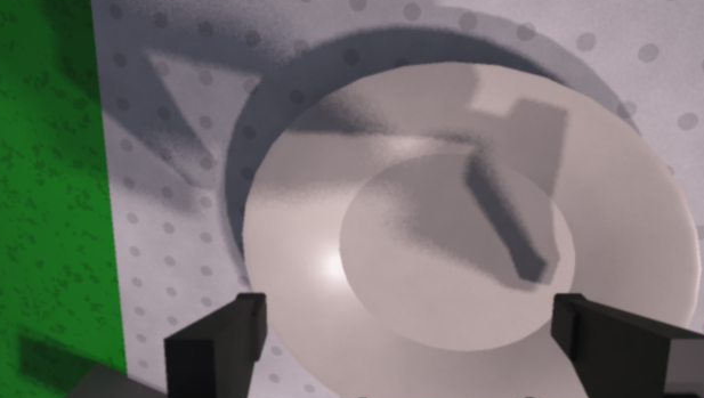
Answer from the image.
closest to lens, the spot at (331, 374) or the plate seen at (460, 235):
the plate seen at (460, 235)
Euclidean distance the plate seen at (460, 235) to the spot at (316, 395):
11.1 centimeters
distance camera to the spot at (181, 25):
17.5 centimeters
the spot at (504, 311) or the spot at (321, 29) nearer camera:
the spot at (321, 29)
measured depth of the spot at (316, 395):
24.2 centimeters
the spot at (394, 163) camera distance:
17.4 centimeters
